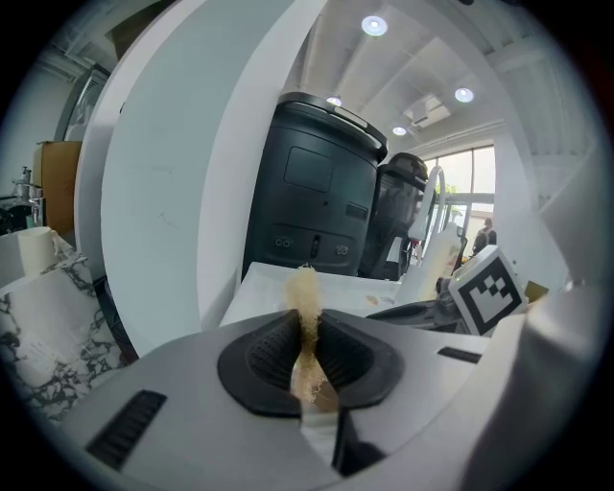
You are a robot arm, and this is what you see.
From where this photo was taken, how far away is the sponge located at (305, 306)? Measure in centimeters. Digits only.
9.1
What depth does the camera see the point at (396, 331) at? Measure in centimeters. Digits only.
6.1
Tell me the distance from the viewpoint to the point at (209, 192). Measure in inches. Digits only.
5.6
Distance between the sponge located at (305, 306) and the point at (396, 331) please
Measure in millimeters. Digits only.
57
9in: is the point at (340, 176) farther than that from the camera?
Yes
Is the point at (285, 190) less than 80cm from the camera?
Yes
